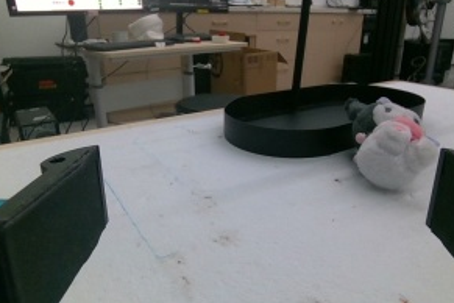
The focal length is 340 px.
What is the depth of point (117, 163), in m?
0.330
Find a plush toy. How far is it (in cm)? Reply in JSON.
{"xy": [397, 152], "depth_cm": 25.2}
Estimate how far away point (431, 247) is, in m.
0.209
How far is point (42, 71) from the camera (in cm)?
225.7
